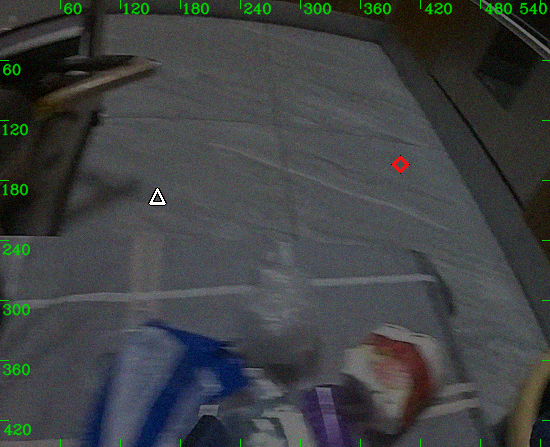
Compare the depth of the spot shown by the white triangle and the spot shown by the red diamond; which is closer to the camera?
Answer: spot shown by the white triangle
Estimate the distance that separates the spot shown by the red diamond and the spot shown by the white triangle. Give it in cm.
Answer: 54.5
